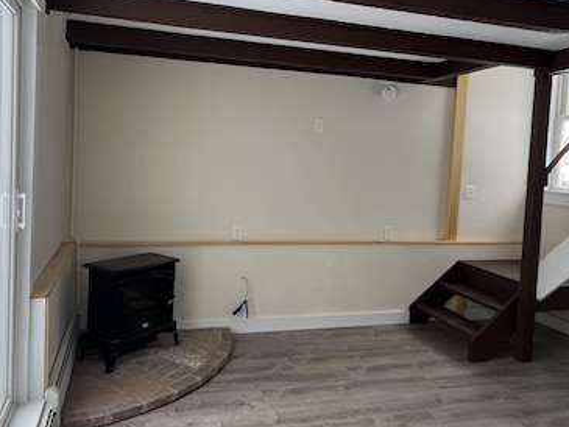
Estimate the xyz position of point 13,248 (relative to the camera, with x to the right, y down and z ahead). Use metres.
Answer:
(-1.24, 0.16, 2.08)

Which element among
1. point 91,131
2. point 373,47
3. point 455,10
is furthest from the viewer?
point 91,131

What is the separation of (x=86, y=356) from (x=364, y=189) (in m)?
2.63

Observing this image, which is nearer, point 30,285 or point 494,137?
point 30,285

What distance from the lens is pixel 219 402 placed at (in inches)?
110

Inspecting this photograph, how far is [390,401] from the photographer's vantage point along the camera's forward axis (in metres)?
2.94

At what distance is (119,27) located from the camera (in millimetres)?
3074

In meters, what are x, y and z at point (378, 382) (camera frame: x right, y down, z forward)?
(0.63, 1.14, 3.19)

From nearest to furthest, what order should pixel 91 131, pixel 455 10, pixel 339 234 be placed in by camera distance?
pixel 455 10
pixel 91 131
pixel 339 234

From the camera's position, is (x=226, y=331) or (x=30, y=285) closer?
(x=30, y=285)

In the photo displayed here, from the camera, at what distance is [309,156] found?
4.04 meters

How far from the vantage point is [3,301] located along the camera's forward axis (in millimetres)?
2077

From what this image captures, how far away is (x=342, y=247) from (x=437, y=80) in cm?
169

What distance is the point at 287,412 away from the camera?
2.74 meters

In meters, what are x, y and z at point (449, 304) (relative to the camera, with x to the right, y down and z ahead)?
(1.60, 0.87, 4.53)

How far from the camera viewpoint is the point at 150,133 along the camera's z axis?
3.62 metres

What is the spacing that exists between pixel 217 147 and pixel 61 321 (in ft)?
5.74

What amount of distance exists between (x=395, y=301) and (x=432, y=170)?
4.23 ft

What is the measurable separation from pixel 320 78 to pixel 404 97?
84cm

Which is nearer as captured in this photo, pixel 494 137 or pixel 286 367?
pixel 286 367

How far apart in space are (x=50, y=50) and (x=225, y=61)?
4.80ft

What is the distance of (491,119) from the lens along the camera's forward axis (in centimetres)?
444

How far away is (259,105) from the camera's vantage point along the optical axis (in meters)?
3.85
